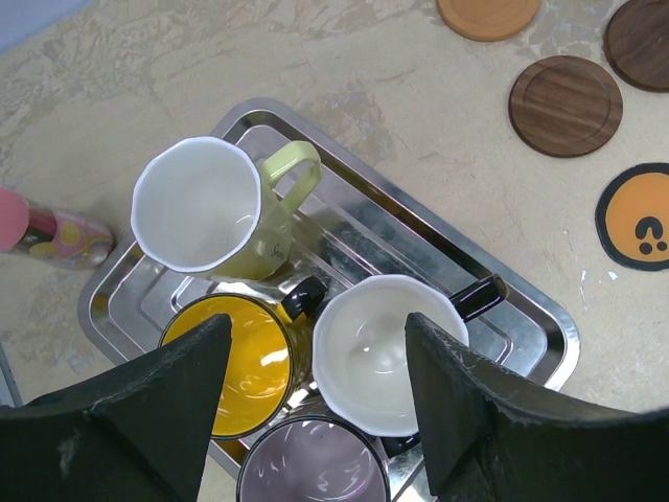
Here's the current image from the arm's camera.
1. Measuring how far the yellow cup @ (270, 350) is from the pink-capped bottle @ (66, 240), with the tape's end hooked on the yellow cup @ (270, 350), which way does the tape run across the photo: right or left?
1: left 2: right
1
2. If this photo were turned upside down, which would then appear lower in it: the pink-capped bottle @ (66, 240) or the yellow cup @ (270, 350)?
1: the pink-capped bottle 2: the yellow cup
1
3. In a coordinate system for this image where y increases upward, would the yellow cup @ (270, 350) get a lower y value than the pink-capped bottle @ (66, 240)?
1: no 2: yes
2
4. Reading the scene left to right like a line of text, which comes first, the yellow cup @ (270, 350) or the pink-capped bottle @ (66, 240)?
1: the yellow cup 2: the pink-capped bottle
2
